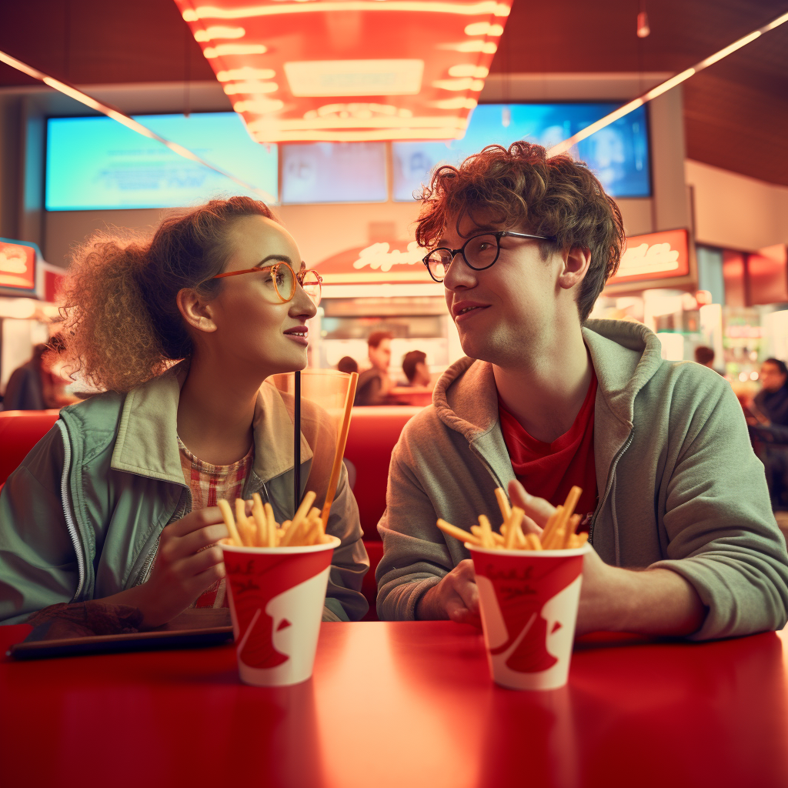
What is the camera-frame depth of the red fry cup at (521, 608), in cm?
74.1
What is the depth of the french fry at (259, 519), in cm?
79.0
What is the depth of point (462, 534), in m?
0.791
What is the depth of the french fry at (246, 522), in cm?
79.5
